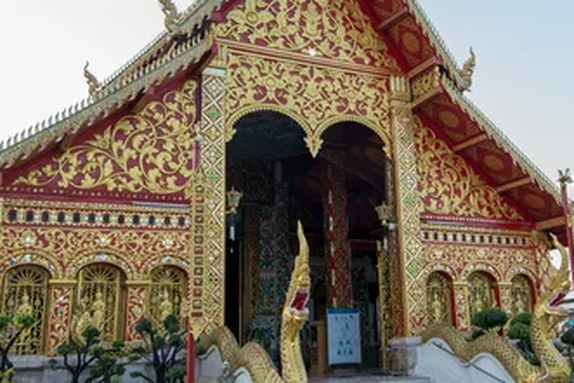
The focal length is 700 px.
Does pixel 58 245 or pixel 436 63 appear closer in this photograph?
pixel 58 245

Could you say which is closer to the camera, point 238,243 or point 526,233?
point 526,233

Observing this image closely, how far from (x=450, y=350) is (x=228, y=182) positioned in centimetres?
733

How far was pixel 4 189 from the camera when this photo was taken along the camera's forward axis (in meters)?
10.3

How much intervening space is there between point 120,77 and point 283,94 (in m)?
4.30

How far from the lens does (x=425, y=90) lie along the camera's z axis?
13.2 metres

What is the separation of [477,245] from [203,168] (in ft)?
18.9

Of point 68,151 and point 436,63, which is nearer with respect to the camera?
point 68,151

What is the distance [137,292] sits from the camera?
1078cm

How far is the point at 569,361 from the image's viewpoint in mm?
11611

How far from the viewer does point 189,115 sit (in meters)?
11.6

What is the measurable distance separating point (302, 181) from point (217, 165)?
6425mm

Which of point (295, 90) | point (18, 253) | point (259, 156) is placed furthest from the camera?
point (259, 156)

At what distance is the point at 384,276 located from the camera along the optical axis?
13225 millimetres

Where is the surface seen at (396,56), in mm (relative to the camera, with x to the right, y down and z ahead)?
(2171, -2692, 13713)

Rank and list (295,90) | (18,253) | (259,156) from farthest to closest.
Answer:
1. (259,156)
2. (295,90)
3. (18,253)

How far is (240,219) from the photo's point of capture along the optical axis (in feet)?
55.6

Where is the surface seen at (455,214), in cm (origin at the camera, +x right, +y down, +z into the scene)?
(330, 44, 1363)

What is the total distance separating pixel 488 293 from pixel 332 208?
12.0 feet

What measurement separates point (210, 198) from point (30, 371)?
349cm

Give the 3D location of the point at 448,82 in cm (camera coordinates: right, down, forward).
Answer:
(307, -208, 1307)

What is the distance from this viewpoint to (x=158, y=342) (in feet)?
32.6

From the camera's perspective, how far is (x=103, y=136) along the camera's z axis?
36.0 ft
